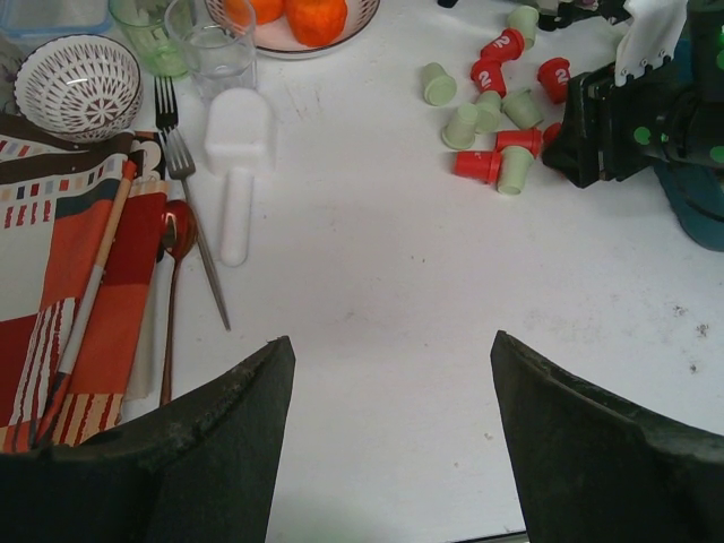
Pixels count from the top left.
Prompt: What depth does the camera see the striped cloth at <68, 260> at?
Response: It's roughly 38.2 centimeters from the lens.

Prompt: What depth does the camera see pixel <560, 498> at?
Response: It's roughly 8.9 centimeters from the lens.

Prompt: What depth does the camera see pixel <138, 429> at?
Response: It's roughly 7.5 centimeters from the lens.

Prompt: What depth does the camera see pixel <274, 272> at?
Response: It's roughly 42.2 centimeters from the lens.

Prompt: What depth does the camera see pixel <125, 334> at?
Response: It's roughly 36.6 centimeters from the lens.

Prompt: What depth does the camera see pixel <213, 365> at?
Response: It's roughly 38.7 centimeters from the lens.

